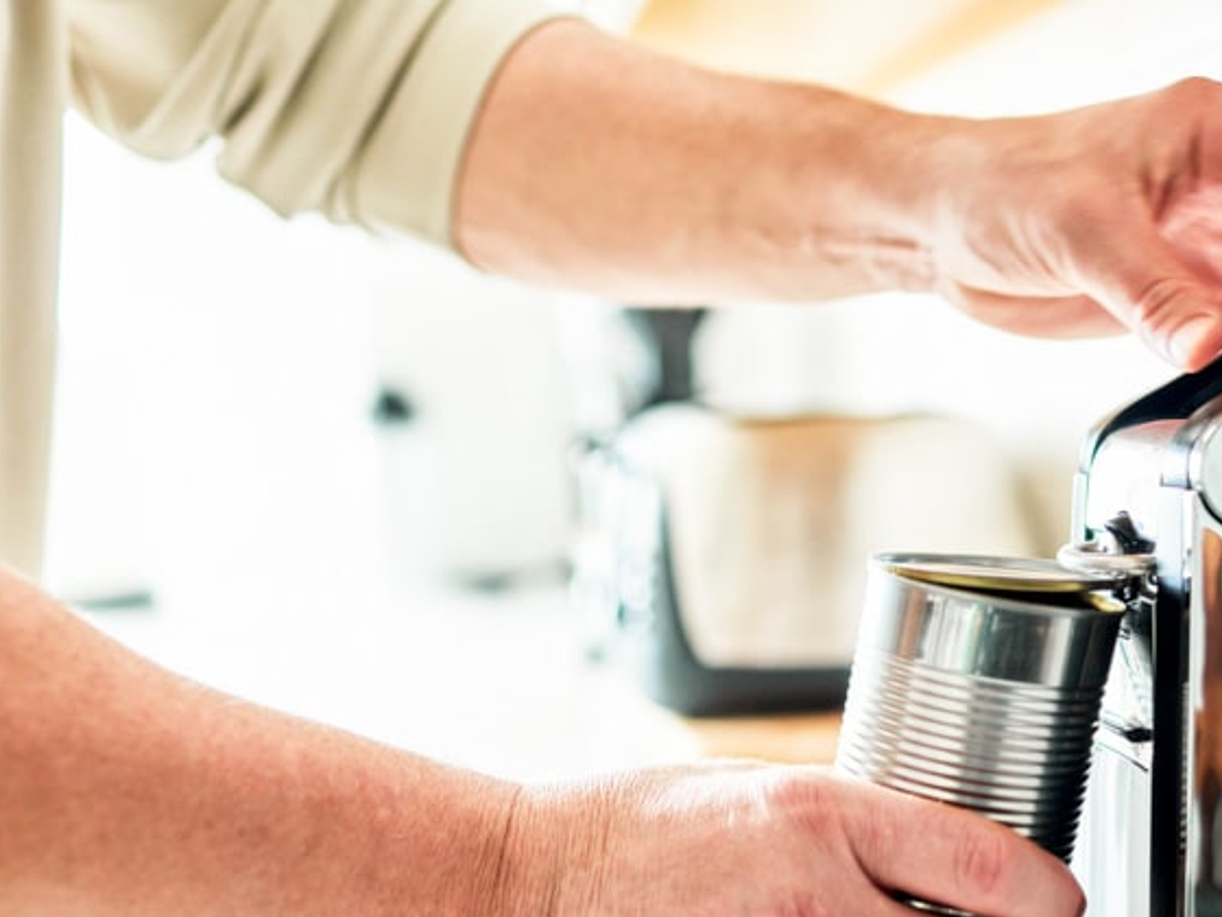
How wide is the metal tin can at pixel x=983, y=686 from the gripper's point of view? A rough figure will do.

around 0.09 m

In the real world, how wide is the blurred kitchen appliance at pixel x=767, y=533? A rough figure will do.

around 0.27 m

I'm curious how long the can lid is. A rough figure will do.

around 0.07 m

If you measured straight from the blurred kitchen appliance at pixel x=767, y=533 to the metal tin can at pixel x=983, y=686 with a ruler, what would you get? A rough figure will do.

around 0.74 m

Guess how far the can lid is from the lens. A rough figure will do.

around 0.63 m

